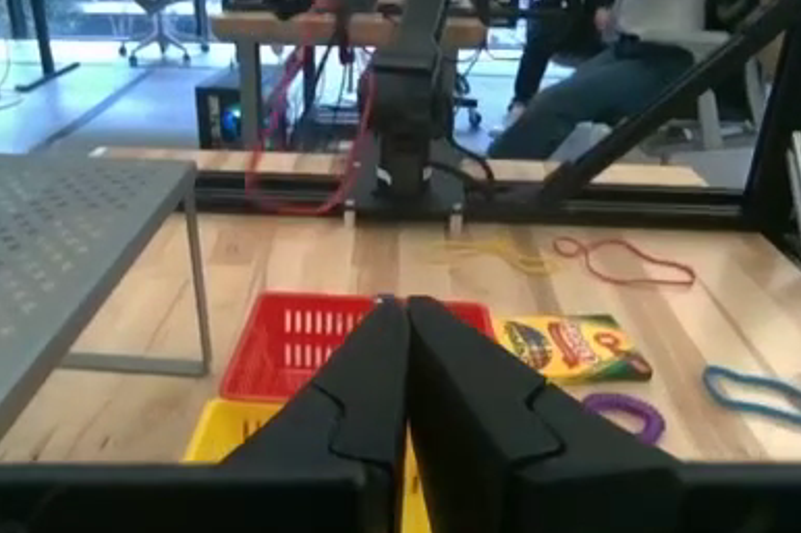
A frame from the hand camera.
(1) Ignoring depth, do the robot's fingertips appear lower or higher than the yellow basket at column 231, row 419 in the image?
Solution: The robot's fingertips are higher in the image.
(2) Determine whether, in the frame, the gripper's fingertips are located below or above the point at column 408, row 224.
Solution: The gripper's fingertips appear below the point at column 408, row 224 in the frame.
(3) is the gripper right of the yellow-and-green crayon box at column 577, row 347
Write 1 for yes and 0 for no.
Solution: 0
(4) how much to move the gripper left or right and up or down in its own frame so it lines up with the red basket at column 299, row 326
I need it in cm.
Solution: Go 4.5 cm left and 17.6 cm down.
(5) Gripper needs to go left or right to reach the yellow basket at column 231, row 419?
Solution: Hmm, left.
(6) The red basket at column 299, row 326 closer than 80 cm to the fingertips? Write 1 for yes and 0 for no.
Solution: 1
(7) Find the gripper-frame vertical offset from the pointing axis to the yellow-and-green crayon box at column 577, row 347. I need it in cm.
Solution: Move 19.9 cm down.
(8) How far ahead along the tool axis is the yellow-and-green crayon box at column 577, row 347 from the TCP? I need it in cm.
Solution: 31.9 cm ahead.
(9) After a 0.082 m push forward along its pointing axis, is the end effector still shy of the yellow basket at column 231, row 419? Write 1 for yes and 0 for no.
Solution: 1
